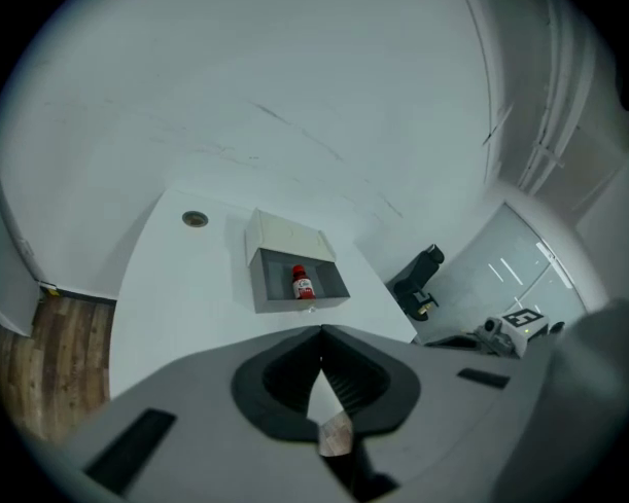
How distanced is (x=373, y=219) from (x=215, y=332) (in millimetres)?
799

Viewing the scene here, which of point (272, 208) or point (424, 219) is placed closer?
point (272, 208)

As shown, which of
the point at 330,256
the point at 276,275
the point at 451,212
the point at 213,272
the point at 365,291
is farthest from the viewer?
the point at 451,212

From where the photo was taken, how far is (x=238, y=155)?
1.128 ft

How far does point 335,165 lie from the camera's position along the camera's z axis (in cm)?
47.5

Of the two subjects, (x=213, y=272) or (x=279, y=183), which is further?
(x=279, y=183)

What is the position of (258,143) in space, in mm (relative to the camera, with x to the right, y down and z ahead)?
(-145, -279, 342)

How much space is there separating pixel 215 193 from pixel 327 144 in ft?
1.186

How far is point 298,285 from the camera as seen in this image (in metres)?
0.338

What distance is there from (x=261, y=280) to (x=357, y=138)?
503 millimetres

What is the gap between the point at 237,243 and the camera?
357mm

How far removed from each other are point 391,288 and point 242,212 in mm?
1954

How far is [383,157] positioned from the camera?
0.514 meters

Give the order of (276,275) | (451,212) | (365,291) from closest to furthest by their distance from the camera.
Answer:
(276,275) < (365,291) < (451,212)

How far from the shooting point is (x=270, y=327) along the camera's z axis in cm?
26.2

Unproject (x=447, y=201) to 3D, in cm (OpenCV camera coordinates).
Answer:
(105.0, -40.1, 96.6)

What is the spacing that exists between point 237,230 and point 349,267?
0.435m

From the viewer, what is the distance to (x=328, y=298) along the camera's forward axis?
33.6 cm

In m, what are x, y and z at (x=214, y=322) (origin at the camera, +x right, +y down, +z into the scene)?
(-0.158, 0.112, 0.210)

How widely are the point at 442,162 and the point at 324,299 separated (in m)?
0.956

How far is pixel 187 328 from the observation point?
0.582 feet

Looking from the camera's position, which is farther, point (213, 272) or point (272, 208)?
point (272, 208)

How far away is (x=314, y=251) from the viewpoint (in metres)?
0.413
